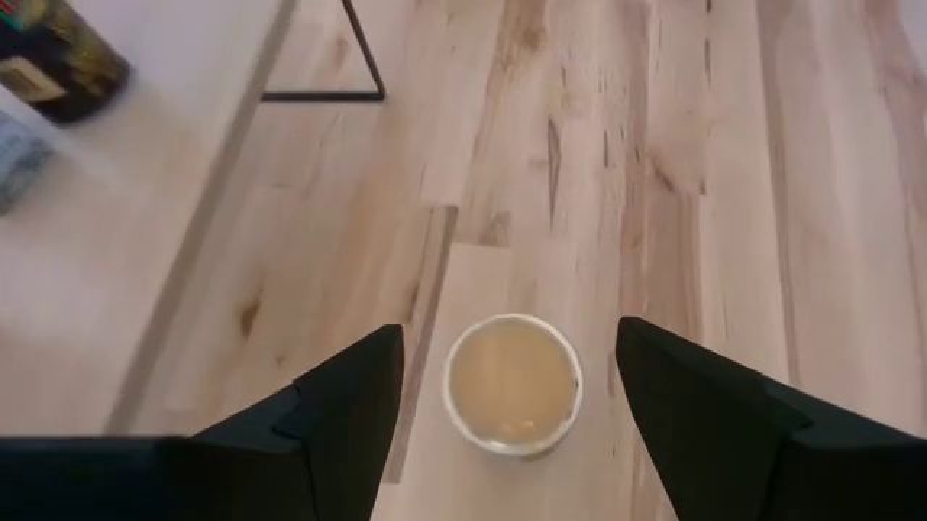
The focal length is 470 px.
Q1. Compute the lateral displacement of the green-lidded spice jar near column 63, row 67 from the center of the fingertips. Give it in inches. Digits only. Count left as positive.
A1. 7.6

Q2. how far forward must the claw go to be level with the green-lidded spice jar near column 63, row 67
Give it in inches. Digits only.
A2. 5.1

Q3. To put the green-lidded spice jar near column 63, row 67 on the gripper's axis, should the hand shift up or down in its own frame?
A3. up

